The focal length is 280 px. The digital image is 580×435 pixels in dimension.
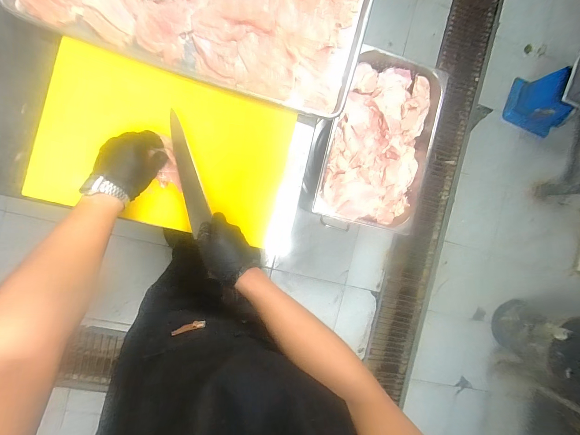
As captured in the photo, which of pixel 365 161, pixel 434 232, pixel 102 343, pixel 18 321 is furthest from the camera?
pixel 434 232

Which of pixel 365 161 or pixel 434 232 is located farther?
pixel 434 232

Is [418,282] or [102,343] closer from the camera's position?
[102,343]

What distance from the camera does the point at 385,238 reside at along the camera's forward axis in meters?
1.499

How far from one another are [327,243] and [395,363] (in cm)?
82.4

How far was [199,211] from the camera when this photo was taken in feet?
1.642

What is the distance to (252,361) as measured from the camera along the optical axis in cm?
37.9

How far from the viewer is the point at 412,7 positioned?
1.540 meters

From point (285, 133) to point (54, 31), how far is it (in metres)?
0.470

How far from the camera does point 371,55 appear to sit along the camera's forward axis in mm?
863

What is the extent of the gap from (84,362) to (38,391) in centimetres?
138.1

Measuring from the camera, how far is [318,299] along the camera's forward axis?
1.453 m

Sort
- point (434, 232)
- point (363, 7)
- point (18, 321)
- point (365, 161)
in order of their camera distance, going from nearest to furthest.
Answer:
point (18, 321)
point (363, 7)
point (365, 161)
point (434, 232)

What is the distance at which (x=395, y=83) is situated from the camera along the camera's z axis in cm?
87.3

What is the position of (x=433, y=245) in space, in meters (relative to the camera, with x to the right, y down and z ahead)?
(0.818, 0.157, 1.581)

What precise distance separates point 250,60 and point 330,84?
17.3cm

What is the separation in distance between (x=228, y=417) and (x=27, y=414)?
0.572ft

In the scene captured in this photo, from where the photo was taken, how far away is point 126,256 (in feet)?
4.422

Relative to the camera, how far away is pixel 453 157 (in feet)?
5.305

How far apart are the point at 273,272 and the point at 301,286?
0.164m

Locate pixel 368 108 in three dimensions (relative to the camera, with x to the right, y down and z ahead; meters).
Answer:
(0.241, -0.338, 0.853)

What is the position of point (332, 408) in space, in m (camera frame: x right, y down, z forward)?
(0.052, 0.230, 0.332)

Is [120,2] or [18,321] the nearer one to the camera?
[18,321]
